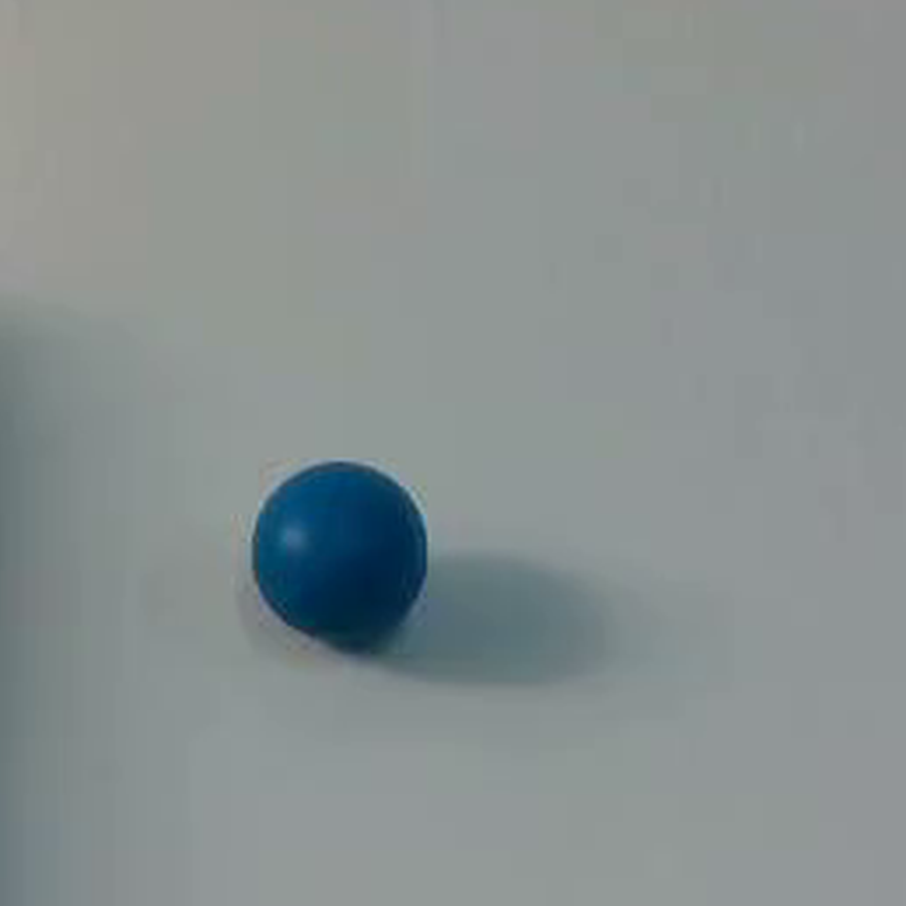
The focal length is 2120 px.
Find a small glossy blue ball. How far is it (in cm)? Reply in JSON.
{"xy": [341, 554], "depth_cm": 49.7}
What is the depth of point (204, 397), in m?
0.589
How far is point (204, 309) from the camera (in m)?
0.614
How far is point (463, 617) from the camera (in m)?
0.533
